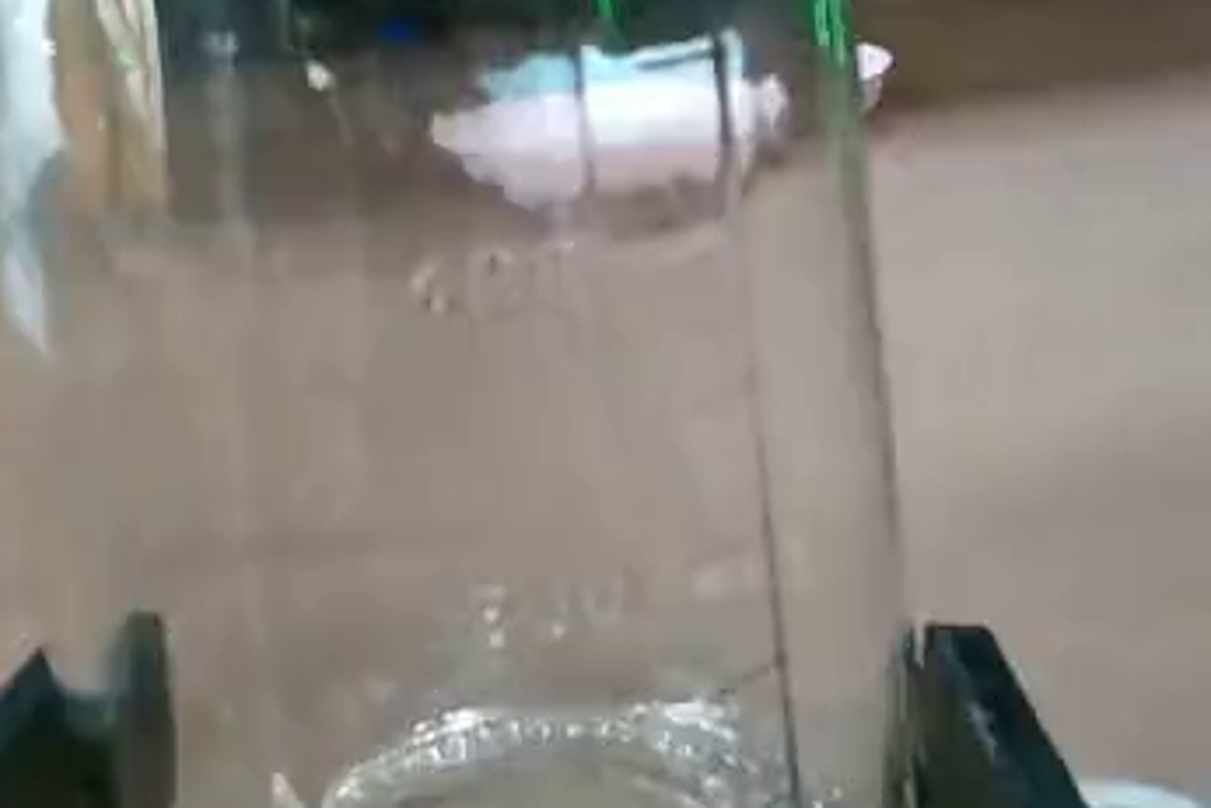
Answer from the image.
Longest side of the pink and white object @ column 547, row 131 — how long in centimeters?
approx. 2.7 cm
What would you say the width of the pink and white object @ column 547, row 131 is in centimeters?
approx. 1.2 cm
